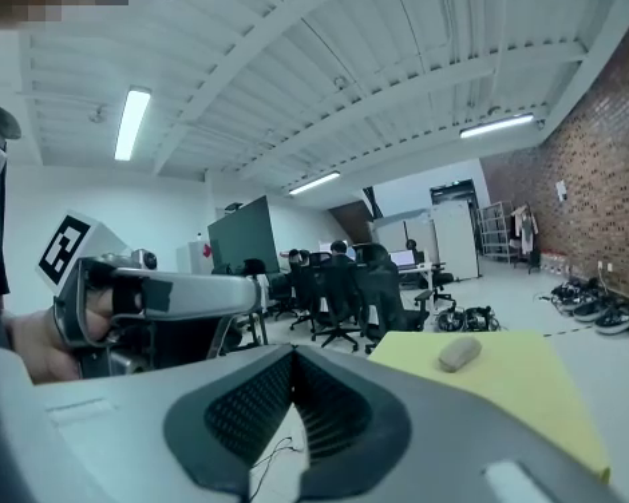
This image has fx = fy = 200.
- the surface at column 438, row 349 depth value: 2.0 ft
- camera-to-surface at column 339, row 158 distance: 12.7 ft
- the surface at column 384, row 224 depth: 16.7 ft
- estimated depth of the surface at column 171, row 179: 9.1 ft
